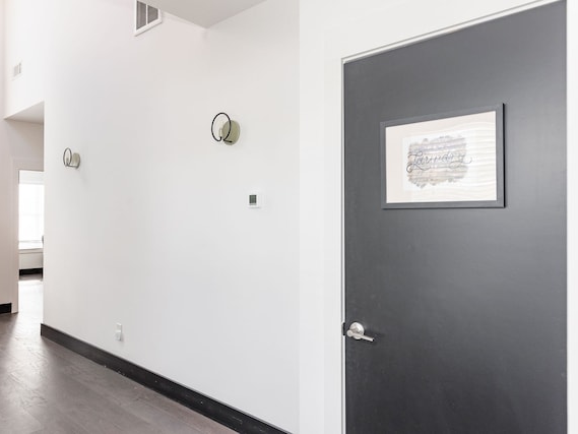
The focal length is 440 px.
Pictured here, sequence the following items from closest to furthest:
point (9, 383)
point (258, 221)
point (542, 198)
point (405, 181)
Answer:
point (542, 198) < point (405, 181) < point (258, 221) < point (9, 383)

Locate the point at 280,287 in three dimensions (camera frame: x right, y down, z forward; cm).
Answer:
(-5, 41, 258)

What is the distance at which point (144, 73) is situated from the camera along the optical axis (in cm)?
359

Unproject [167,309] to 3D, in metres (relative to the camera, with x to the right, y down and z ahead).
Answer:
(-0.95, 0.72, 3.38)

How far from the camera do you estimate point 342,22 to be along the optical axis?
76.5 inches

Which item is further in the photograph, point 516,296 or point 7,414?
point 7,414

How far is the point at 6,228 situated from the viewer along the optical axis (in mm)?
6125

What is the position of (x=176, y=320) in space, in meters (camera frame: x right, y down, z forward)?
(-0.86, 0.79, 3.29)

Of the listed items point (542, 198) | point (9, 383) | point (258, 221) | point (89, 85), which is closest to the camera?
point (542, 198)

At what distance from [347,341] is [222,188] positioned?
141 cm

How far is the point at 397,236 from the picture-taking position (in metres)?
1.77

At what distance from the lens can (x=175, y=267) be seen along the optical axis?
330 centimetres

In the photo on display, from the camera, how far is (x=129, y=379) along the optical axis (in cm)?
368

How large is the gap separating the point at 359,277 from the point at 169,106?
219cm

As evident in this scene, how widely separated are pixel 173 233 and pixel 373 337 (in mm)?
1961

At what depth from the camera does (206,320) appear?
304cm

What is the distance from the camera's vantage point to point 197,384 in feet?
10.2

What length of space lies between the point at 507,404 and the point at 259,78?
2093 mm

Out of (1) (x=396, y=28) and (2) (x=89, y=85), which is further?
(2) (x=89, y=85)

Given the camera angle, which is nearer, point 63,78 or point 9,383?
point 9,383

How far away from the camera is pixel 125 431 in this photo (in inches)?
110

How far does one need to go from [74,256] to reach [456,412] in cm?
409

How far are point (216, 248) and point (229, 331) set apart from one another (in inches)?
22.0
